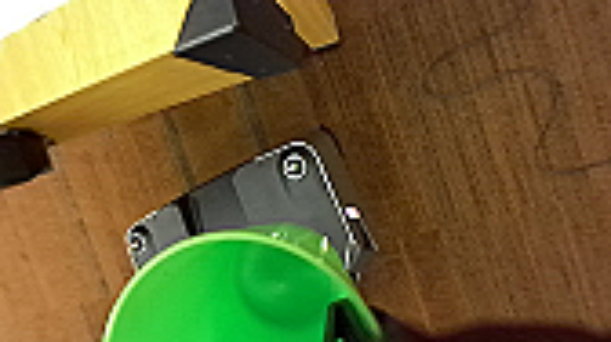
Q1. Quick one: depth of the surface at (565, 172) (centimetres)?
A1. 83 centimetres

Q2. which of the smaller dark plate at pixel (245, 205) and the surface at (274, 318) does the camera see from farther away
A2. The smaller dark plate at pixel (245, 205)

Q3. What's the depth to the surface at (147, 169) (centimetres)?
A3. 123 centimetres

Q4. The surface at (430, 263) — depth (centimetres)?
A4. 96 centimetres

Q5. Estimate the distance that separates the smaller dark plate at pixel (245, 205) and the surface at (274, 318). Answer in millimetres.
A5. 626 millimetres

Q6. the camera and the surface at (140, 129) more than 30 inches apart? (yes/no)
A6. Yes

